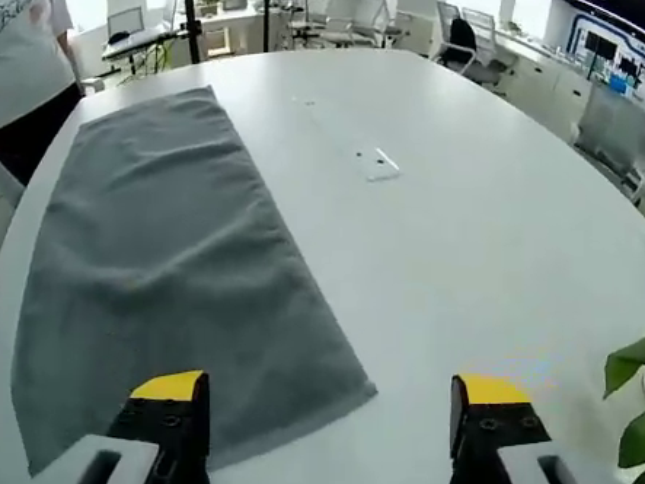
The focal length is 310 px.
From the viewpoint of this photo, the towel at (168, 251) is 29 centimetres away.
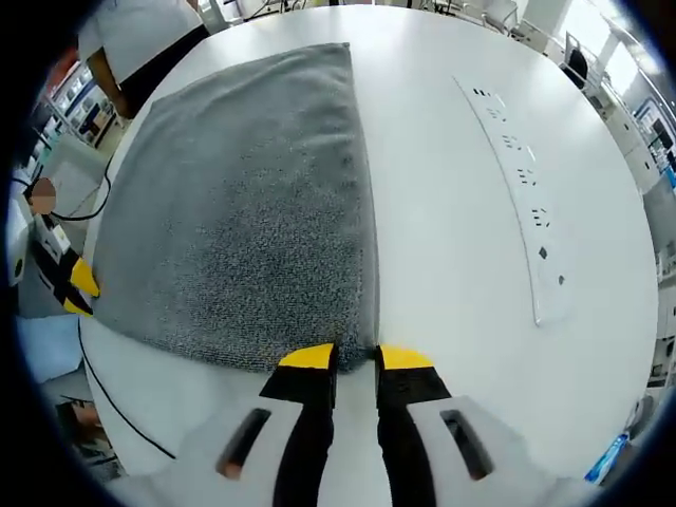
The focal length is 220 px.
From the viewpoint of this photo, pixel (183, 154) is 17 centimetres away.
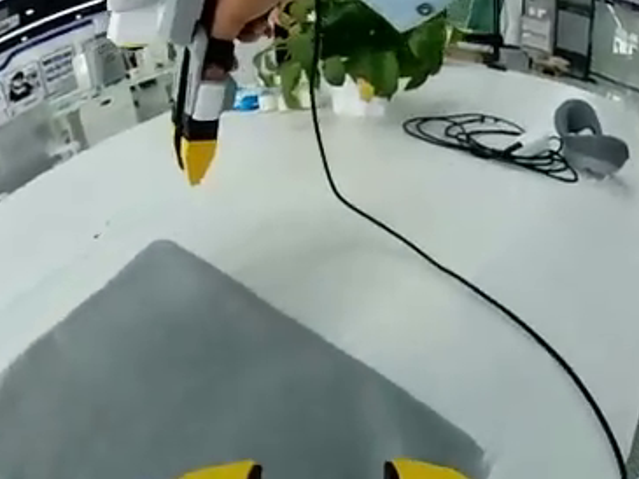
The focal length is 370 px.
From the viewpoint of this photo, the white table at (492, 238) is 35 centimetres away.
